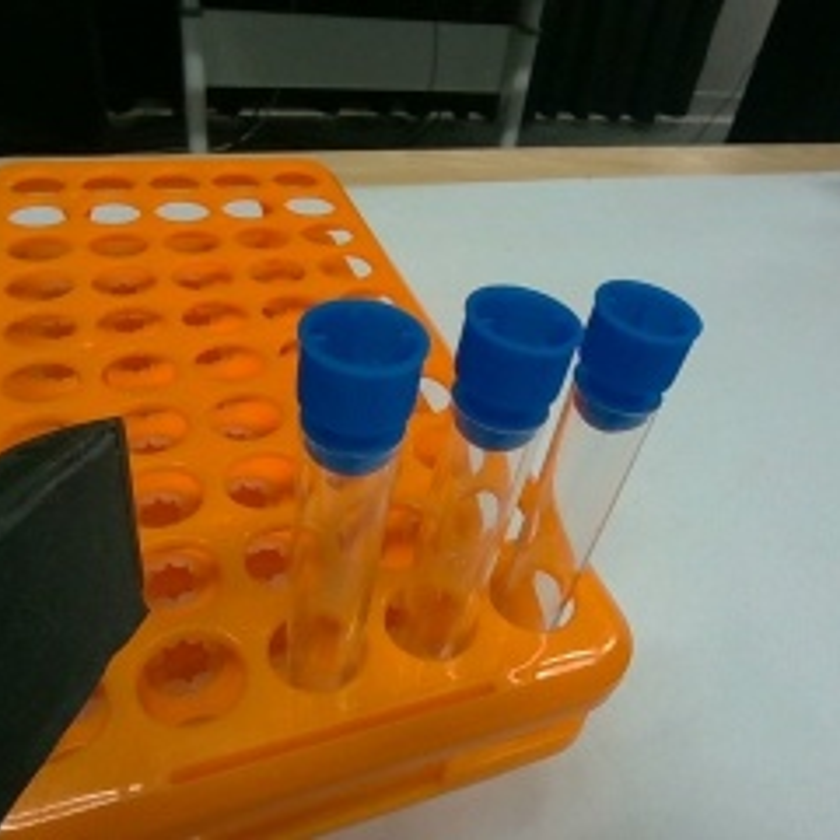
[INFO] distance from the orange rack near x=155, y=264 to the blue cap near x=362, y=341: 16.2 cm
